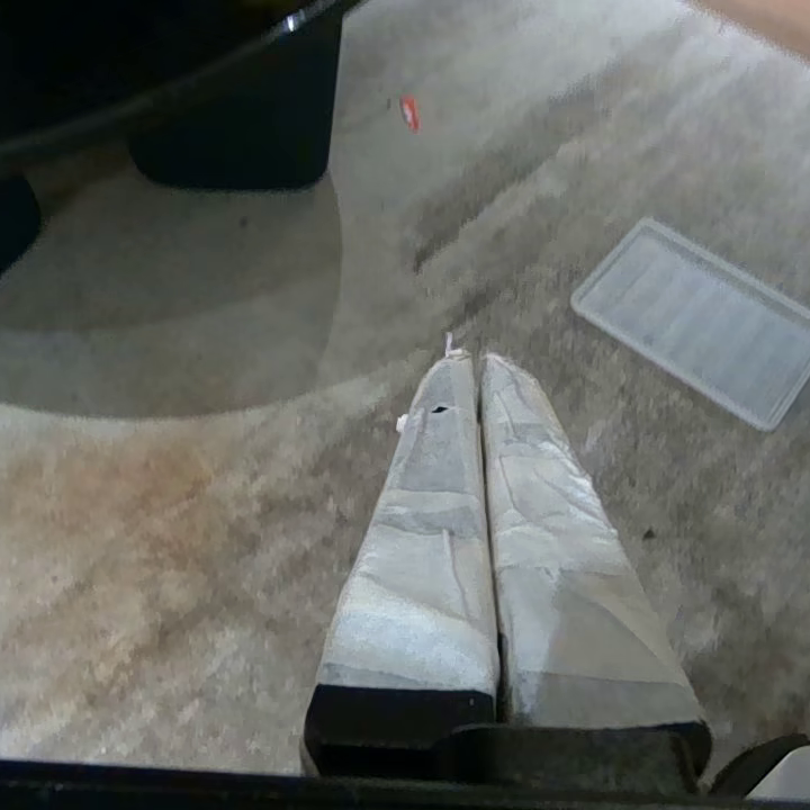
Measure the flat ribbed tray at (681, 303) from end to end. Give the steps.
Actual size: about 27.6 cm
Endpoints: (606, 256), (806, 383)
Apparent size = sqrt((806 - 606)^2 + (383 - 256)^2) = 237 px
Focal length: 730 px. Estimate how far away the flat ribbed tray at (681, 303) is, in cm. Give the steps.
Distance from the camera = focal length * actual size / apparent size = 730 * 27.6 / 237 = 85.0 cm
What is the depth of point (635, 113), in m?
1.041
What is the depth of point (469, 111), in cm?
103.6
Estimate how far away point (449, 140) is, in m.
1.008
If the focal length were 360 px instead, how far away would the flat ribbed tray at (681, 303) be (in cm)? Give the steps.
Distance from the camera = focal length * actual size / apparent size = 360 * 27.6 / 237 = 41.9 cm
